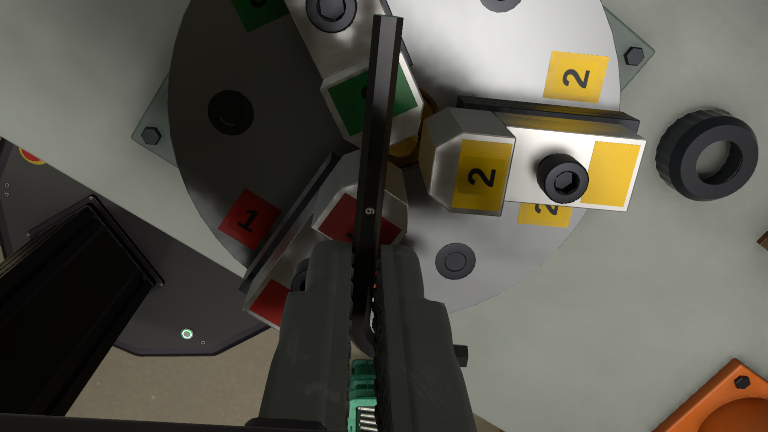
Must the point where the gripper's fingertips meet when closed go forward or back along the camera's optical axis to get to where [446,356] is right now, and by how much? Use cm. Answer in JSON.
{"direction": "back", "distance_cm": 5.0}

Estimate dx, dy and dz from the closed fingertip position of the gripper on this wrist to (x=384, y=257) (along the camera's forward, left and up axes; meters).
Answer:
(-0.011, -0.006, 0.006)

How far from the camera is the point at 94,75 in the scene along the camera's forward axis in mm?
267

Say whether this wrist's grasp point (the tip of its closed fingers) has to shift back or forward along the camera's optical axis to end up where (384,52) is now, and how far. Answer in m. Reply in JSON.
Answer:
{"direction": "back", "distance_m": 0.029}

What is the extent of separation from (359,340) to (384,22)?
0.09 meters

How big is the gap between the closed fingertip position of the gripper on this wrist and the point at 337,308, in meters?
0.04

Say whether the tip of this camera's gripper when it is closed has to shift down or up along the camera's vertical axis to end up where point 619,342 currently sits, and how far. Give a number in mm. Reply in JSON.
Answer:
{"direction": "down", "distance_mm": 56}

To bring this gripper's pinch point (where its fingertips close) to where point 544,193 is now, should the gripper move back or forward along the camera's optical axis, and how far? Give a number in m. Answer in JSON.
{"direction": "forward", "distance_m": 0.019}

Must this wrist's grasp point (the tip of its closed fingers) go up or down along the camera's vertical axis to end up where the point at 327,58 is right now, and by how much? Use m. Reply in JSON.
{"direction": "up", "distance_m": 0.061}

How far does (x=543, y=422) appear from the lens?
0.35 m

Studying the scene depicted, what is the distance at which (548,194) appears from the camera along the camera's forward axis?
169 millimetres

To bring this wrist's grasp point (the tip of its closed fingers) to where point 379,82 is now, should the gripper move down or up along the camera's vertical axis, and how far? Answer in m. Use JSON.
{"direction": "up", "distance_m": 0.048}

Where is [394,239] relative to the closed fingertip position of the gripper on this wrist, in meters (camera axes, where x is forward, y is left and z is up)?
(0.008, -0.009, 0.009)

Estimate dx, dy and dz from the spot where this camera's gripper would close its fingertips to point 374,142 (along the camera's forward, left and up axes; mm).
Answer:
(-21, -4, 34)

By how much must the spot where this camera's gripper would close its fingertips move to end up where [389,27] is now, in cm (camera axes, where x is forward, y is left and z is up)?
(-3.1, -0.7, 5.9)

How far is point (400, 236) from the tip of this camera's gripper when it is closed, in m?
0.02

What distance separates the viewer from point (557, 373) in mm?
339

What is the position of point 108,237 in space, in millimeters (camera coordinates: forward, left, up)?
(892, 421, -33)
